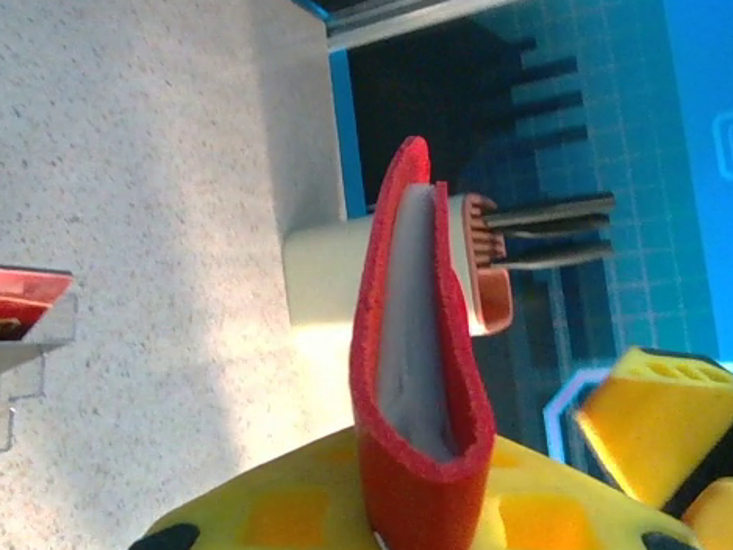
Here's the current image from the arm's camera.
the depth at the spot at pixel (x=460, y=369)?
around 6.9 centimetres
Need depth of the spot at pixel (x=47, y=39) from the camera.
around 41.5 centimetres
Distance from camera to the spot at pixel (x=597, y=249) minus distance to the holder located at (x=418, y=380): what is it?
around 51.1 centimetres
